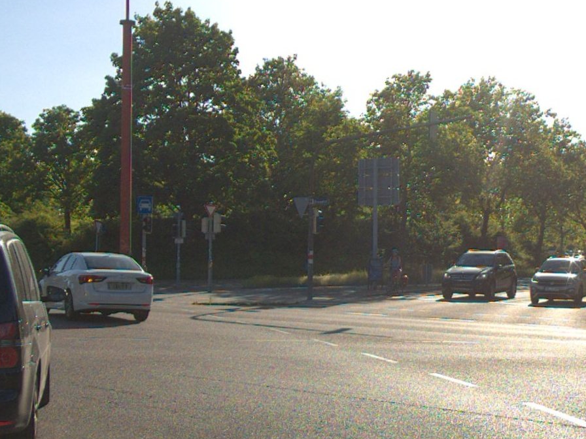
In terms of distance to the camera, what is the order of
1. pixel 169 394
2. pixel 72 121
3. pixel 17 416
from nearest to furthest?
pixel 17 416 < pixel 169 394 < pixel 72 121

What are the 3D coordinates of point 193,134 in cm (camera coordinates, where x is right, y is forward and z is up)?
(-533, 5763, 436)

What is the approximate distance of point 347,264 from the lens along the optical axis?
2644 inches

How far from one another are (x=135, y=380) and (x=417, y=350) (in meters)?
5.41

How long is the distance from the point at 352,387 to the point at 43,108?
52.4 meters

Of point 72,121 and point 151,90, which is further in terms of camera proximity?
point 72,121

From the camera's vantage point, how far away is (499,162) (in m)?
70.8

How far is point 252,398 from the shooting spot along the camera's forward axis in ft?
33.5

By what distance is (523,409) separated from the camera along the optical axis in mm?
9629

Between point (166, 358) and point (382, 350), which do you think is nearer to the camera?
point (166, 358)

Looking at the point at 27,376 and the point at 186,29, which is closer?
the point at 27,376

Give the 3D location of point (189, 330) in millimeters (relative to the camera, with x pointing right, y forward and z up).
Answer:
(-1881, 19529, -1953)

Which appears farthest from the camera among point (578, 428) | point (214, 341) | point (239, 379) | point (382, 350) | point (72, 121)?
point (72, 121)

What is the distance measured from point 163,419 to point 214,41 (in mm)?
50300

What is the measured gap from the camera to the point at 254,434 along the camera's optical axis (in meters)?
8.37

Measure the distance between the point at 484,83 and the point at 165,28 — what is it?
26.4m

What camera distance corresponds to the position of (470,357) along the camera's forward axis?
14737 mm

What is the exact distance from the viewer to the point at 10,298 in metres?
6.70

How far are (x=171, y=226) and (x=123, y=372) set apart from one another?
5144 centimetres

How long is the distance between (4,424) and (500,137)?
65517 mm

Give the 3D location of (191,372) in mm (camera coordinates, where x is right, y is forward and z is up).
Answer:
(-1171, 12438, -1705)

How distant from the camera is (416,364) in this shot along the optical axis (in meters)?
13.7

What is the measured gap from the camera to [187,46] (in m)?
57.4
